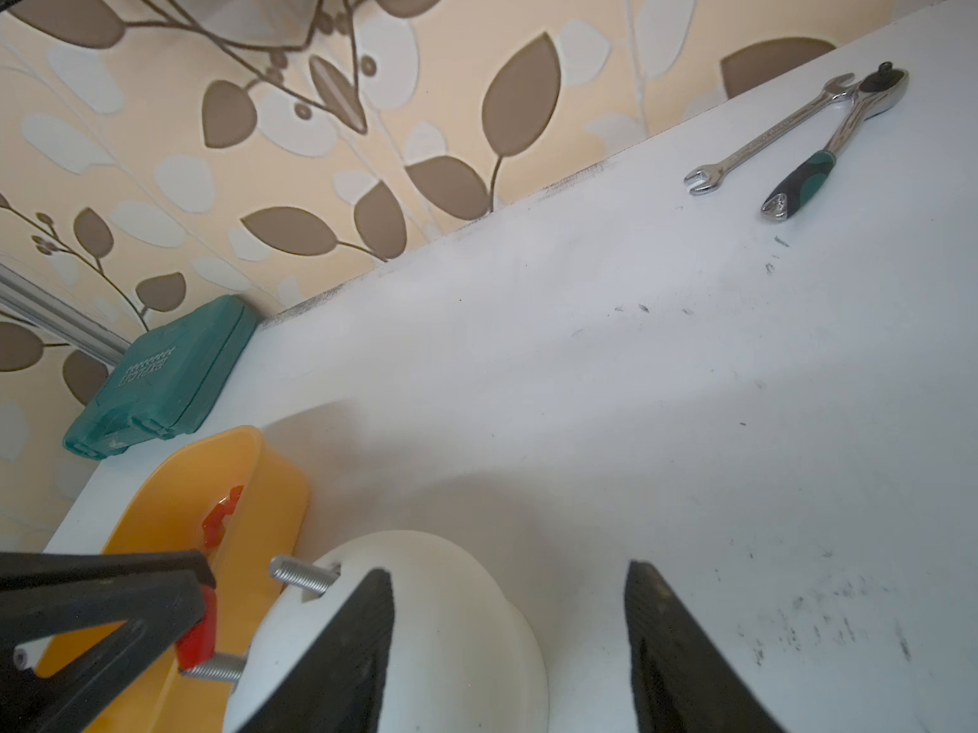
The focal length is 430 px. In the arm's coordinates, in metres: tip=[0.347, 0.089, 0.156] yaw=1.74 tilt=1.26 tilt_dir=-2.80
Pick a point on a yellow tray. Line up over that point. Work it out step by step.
Yellow tray: at (168, 706)
Going straight down, the gripper lands at: (659, 690)
Offset right in the image ≈ -0.251 m
Offset up in the image ≈ -0.002 m
Image right, in the arm's axes = (cos(yaw), sin(yaw)) = (cos(1.74), sin(1.74)) = (-0.168, 0.986)
Image up, in the arm's axes = (-sin(yaw), cos(yaw)) = (-0.986, -0.168)
Move = offset right · image right + offset up · image up = -0.251 · (-0.168, 0.986) + (-0.002) · (-0.986, -0.168) = (0.044, -0.247) m
Target = tip + move = (0.347, 0.089) + (0.044, -0.247) = (0.391, -0.158) m
Distance to move = √(0.044² + (-0.247)²) = 0.251 m
Lined up already (within 0.02 m)? 0.251 ≥ 0.02, so no
